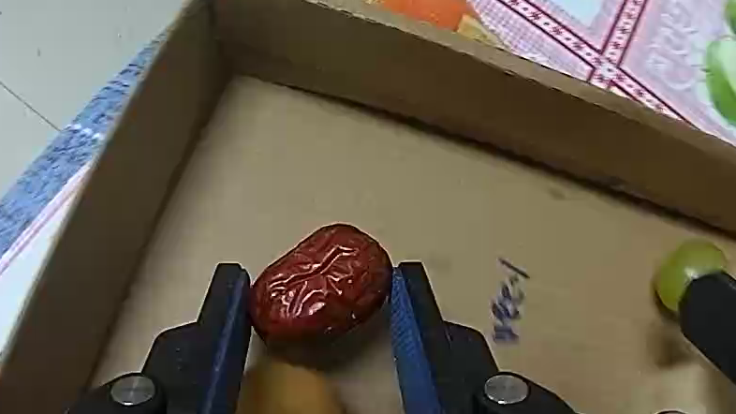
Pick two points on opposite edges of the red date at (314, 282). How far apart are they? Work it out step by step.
Physical span ≈ 2.2 cm
Opposite edges: (292, 248), (349, 334)
Span in the image = √((349 − 292)² + (334 − 248)²) = 103 px
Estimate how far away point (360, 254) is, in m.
0.119
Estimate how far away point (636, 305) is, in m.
0.147
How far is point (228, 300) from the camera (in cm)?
10.5
